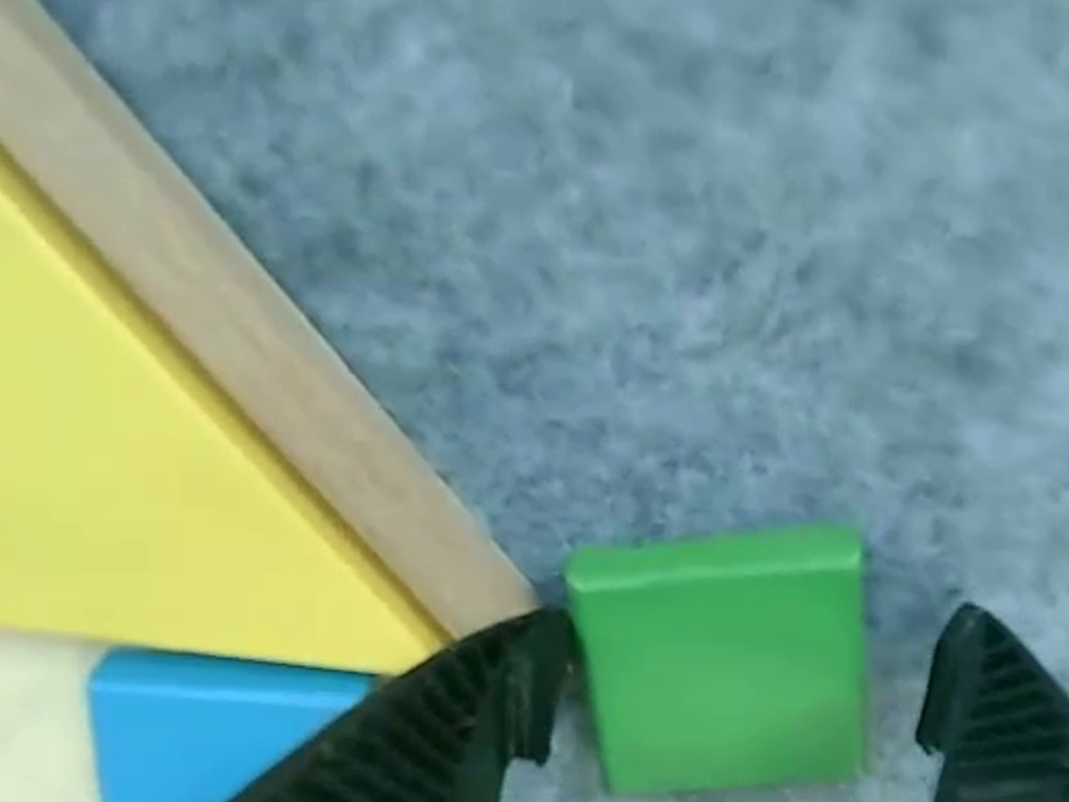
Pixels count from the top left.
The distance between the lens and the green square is 11.6 centimetres.
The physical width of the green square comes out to 3.4 centimetres.
